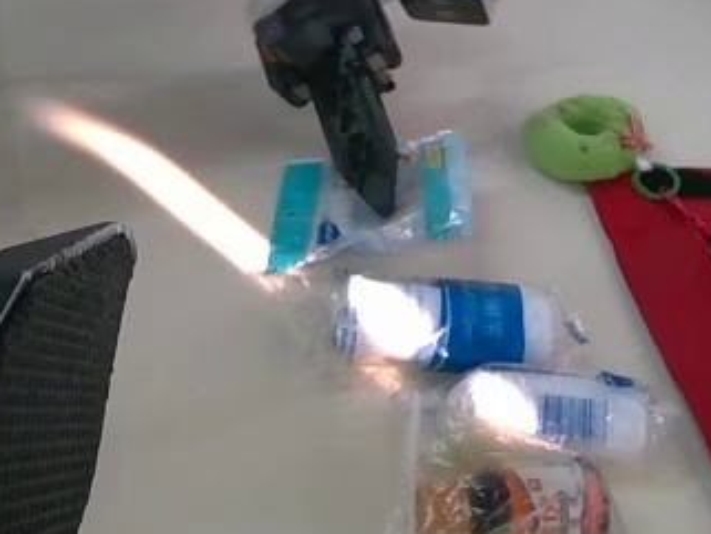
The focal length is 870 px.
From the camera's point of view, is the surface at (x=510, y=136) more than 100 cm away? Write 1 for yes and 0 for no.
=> 0
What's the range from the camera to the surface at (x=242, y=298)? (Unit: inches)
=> Somewhere near 14 in.
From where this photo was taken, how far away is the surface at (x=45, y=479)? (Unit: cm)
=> It's 8 cm away.
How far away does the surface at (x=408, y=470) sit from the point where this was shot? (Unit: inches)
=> The camera is 12 in from the surface at (x=408, y=470).
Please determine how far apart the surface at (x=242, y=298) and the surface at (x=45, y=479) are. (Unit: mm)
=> Straight line: 286 mm.
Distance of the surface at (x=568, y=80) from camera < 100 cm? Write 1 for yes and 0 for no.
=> 1
